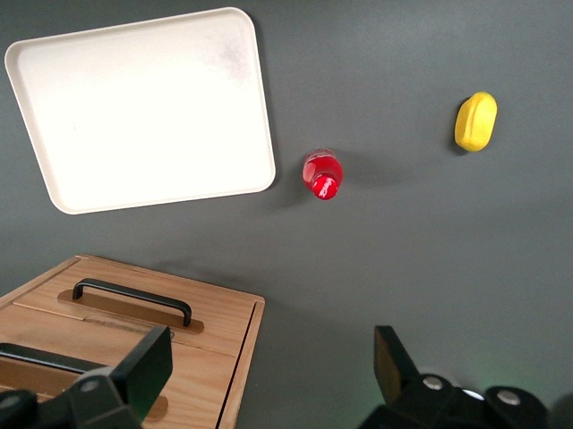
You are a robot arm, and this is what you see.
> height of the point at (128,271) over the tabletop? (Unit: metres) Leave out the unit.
0.022
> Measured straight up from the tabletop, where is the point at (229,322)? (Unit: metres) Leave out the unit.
0.097
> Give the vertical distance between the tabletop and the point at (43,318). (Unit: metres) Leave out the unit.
0.179
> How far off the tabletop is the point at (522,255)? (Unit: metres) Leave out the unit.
0.000
